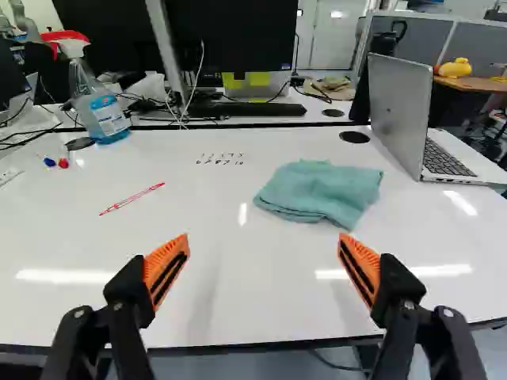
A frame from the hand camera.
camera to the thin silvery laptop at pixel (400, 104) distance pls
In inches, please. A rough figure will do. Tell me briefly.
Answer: About 15 inches from the camera.
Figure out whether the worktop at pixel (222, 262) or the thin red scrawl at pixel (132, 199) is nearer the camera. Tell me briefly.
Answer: Closer: the worktop
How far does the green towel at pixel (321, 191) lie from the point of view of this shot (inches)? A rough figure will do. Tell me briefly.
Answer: 13 inches or so.
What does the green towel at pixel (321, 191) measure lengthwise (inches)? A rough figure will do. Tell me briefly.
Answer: Approximately 8 inches.
